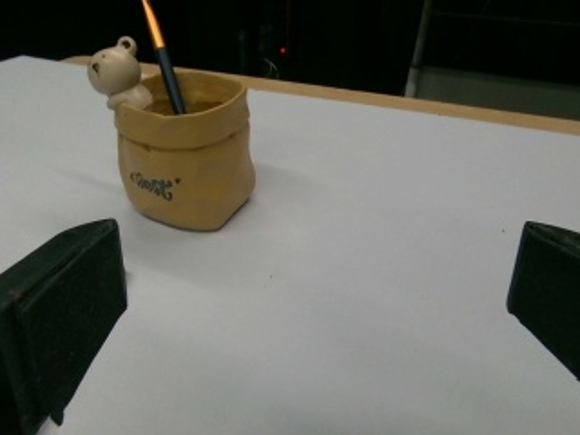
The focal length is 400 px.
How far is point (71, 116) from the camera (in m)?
0.40
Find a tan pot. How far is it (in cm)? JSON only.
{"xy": [183, 153], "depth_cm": 20.9}
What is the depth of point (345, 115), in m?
0.39
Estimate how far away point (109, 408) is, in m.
0.16
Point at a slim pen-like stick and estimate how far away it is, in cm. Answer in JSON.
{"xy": [164, 62], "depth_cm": 24.3}
